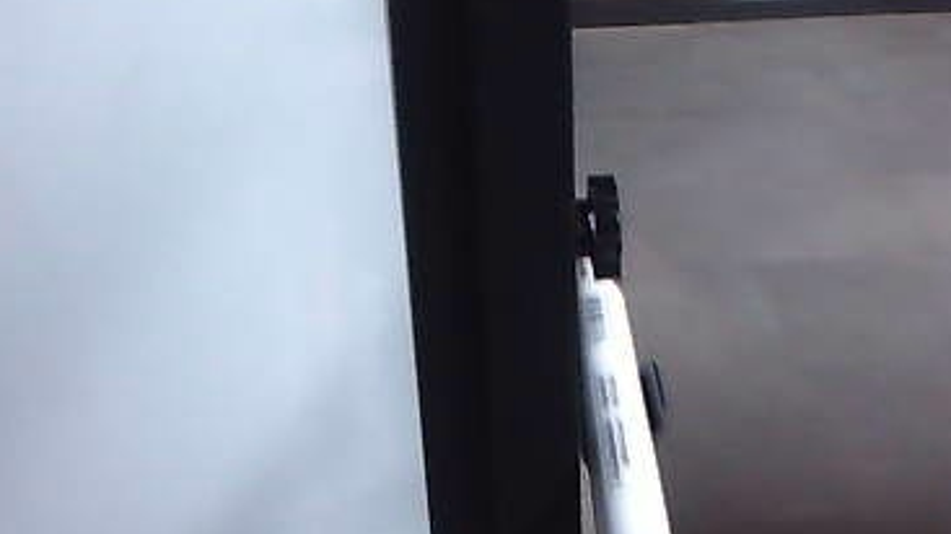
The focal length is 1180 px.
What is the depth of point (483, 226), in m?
0.25
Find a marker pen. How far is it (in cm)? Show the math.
Pixel: (623, 462)
Endpoints: (587, 457), (654, 448)
Apparent size = sqrt((654 - 587)**2 + (457 - 448)**2) = 68 px
Real size ~ 1.5 cm
Distance from the camera = focal length * real size / apparent size = 1180 * 1.5 / 68 = 26.0 cm
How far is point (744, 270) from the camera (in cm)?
195.8
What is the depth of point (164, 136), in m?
0.25
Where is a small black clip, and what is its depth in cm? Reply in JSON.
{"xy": [597, 224], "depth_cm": 25.6}
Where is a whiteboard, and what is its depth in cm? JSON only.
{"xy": [24, 86], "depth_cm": 24.4}
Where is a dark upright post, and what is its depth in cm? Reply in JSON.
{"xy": [483, 86], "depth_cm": 23.4}
